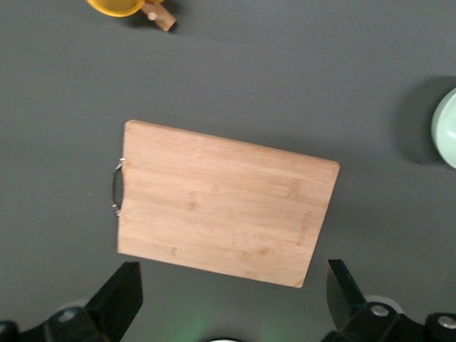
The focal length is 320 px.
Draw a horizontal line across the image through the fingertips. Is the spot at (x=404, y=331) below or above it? below
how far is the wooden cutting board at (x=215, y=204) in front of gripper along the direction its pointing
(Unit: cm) approx. 34.8 cm
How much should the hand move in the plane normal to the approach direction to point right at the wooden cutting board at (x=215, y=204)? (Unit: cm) left: 5.5 cm, then down: 3.9 cm
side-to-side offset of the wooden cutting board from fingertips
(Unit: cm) left: 5.5 cm
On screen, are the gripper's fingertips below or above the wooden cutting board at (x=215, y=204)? below
